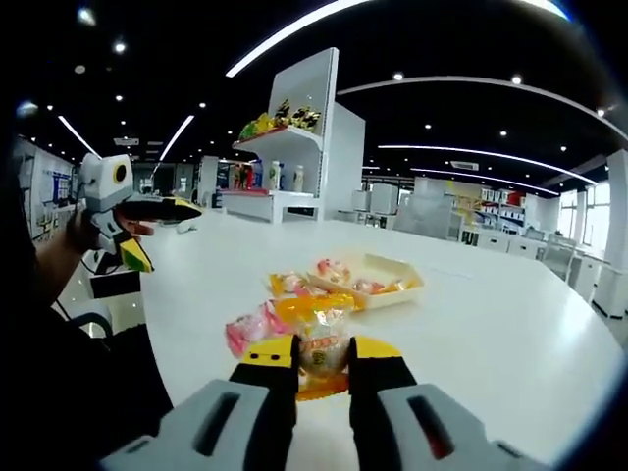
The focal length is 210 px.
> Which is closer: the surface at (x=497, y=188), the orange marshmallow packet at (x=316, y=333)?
orange marshmallow packet at (x=316, y=333)
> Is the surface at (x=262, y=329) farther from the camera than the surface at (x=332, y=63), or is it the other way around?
surface at (x=332, y=63)
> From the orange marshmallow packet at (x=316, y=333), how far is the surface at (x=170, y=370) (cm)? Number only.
15.6
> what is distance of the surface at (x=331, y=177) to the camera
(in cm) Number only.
307.2
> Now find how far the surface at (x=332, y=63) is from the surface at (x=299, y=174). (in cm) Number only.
88.7
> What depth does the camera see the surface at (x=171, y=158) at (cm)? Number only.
501.1
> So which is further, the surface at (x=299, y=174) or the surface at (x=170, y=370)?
surface at (x=299, y=174)
